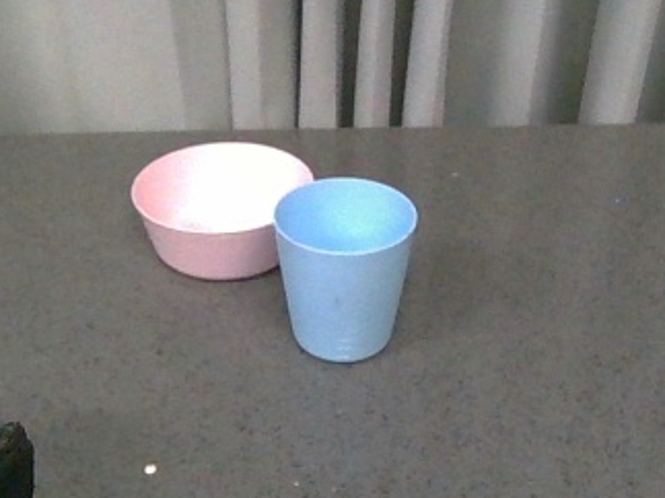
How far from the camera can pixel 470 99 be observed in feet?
2.379

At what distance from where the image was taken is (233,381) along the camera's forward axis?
441 millimetres

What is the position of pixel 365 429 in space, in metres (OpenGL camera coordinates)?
(0.016, -0.091, -0.413)

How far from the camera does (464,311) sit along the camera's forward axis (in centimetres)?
49.4

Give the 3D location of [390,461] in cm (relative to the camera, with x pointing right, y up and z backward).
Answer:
(2.8, -10.3, -39.4)

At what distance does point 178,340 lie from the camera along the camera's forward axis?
469 millimetres

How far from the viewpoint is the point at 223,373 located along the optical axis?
44.5cm

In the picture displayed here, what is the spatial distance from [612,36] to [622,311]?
0.292m

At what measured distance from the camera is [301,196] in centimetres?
46.3

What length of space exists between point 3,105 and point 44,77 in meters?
0.049

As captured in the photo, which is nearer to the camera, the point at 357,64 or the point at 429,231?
the point at 429,231

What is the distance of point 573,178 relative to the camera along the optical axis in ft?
2.104

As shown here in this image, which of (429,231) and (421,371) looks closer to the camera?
(421,371)

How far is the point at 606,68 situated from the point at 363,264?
399 millimetres

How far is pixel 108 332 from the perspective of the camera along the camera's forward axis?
0.474m

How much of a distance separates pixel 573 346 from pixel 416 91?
305 millimetres

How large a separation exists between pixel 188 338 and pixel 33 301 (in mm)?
106

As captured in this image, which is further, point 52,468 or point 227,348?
point 227,348

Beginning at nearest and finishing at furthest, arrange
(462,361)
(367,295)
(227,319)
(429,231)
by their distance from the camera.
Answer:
(367,295)
(462,361)
(227,319)
(429,231)

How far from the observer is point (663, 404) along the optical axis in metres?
0.430

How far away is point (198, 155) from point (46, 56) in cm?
20.3

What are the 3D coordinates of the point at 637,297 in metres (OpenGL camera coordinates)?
(0.187, -0.030, -0.509)

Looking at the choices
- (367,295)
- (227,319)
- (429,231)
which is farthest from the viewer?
(429,231)
